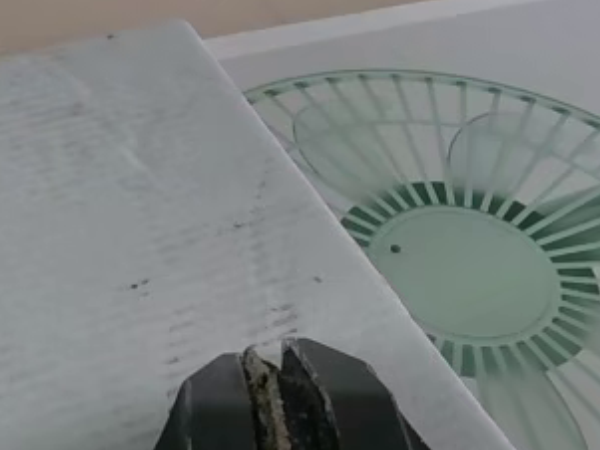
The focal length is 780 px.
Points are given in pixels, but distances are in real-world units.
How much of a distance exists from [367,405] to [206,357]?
3.4 centimetres

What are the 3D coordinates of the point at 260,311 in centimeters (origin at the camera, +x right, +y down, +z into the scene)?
(-0.6, 1.3, 11.5)

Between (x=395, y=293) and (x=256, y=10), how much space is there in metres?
0.24

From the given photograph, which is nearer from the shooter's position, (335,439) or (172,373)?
(335,439)

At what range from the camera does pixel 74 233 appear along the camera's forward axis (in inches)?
4.70

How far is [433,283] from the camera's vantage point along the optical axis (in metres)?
0.13

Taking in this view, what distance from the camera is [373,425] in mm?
76

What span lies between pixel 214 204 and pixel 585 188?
0.228 feet

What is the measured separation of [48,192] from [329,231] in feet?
0.15

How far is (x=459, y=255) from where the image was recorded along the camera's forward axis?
13.8 centimetres

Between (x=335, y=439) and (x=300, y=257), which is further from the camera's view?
(x=300, y=257)

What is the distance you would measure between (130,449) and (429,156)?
0.08m

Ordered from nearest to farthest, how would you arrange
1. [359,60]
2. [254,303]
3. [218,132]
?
[254,303]
[218,132]
[359,60]

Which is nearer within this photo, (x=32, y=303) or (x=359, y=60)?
(x=32, y=303)

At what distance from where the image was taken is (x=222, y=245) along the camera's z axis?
0.12 m

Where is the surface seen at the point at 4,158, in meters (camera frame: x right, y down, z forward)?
(-0.050, -0.011, 0.128)

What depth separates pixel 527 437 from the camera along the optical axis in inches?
4.52

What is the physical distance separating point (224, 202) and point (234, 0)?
23.9 cm

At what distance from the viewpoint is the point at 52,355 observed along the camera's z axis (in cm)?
10.4

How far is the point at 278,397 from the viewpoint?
3.52 inches

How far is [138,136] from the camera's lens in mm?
137

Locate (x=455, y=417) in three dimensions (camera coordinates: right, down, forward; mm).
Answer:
(20, 25, 104)

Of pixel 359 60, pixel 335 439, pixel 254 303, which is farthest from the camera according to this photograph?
pixel 359 60
